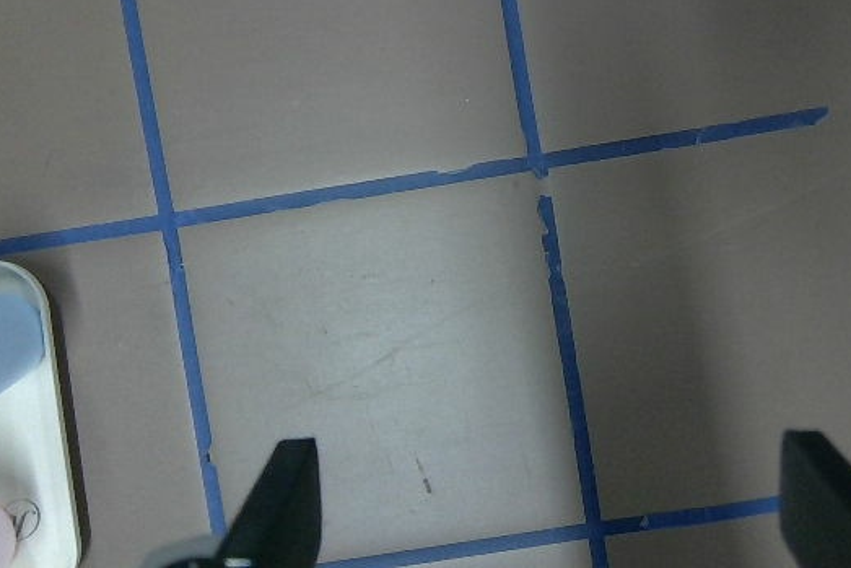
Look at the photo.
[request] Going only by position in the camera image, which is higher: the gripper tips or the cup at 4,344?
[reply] the cup at 4,344
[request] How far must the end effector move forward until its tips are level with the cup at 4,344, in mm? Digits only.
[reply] 275
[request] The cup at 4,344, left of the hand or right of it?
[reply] left
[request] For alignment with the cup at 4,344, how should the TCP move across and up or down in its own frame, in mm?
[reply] left: 297 and down: 68
